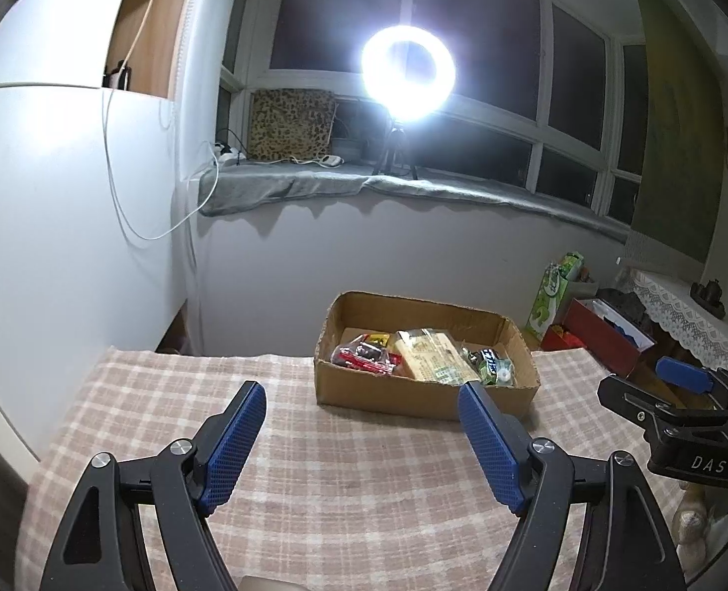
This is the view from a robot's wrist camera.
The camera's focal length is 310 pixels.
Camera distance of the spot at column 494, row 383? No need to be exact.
~353mm

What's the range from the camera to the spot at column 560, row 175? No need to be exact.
~1550mm

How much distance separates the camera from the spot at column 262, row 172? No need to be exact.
~674mm

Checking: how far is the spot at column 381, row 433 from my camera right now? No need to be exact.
~301mm

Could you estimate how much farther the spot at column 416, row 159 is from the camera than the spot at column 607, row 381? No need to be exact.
~1281mm

